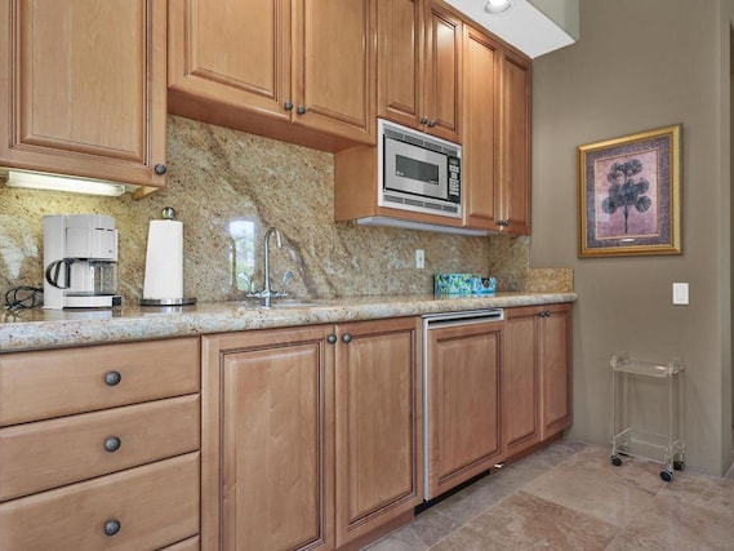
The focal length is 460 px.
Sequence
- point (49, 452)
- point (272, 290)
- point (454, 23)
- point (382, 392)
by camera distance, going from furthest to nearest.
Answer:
point (454, 23), point (272, 290), point (382, 392), point (49, 452)

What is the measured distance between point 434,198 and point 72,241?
169cm

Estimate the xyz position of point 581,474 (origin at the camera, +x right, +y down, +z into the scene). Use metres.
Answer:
(1.15, 1.06, 2.46)

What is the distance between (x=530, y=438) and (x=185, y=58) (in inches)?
98.2

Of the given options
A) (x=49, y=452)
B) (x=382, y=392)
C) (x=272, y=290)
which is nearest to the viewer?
(x=49, y=452)

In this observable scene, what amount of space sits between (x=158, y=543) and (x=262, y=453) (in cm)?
35

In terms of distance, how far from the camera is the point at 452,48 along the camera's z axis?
8.48 feet

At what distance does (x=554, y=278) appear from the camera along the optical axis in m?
3.05

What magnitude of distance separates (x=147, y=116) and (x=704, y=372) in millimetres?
2915

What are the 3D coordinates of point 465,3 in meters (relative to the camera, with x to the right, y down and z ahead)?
(0.53, -1.47, 2.48)

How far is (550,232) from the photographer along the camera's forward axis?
3.08m

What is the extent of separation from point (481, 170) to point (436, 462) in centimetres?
170

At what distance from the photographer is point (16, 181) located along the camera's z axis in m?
1.50

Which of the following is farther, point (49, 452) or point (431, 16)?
point (431, 16)

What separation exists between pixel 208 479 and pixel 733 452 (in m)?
3.10

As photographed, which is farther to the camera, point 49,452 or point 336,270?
point 336,270

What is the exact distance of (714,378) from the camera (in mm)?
2453

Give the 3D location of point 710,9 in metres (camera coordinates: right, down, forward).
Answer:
(1.83, -1.42, 2.45)

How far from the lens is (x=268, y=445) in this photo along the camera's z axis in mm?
1456

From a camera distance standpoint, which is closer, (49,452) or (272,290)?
(49,452)

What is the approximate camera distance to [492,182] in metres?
2.88

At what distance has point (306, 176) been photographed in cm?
237

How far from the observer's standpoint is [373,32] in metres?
2.18
